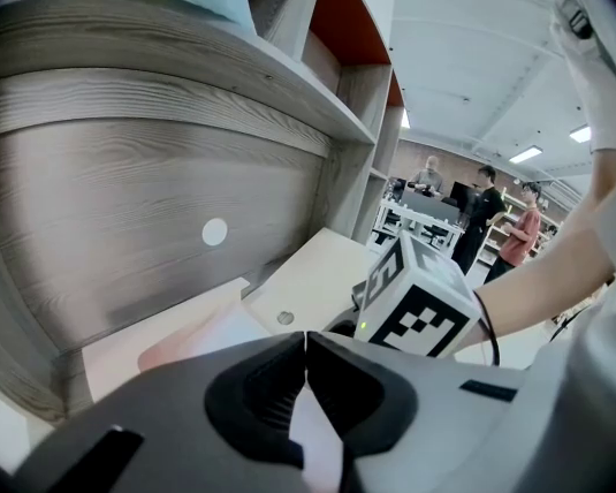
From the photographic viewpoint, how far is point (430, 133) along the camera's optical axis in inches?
131.84

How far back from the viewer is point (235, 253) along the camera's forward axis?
0.343 meters

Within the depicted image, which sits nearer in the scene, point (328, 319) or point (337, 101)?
point (337, 101)

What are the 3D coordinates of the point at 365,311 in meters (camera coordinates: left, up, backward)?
(-0.043, -0.049, -0.123)

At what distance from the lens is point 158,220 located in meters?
0.196

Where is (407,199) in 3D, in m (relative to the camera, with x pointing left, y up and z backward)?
(-1.333, 0.629, -2.125)

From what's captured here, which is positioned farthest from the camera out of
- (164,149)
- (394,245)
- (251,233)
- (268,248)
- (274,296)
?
(268,248)

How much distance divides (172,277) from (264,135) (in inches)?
11.27

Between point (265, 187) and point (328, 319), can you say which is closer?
point (328, 319)

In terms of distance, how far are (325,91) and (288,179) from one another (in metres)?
0.223

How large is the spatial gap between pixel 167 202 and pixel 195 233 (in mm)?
69

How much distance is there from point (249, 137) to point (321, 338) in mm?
303

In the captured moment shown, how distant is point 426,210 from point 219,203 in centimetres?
251.4

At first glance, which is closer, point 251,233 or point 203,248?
point 203,248

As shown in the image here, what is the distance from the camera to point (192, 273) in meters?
0.274

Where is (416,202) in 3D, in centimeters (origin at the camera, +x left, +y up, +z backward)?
(-144.7, 59.4, -208.0)

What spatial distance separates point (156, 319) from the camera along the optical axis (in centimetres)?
16.1

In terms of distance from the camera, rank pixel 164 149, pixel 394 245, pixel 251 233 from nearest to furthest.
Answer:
pixel 394 245, pixel 164 149, pixel 251 233

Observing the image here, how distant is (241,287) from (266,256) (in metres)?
0.172

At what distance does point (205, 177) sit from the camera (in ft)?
0.755

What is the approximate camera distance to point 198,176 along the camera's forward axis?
22.0 centimetres

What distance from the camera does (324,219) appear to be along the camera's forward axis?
500mm

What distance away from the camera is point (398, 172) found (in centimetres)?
410.4
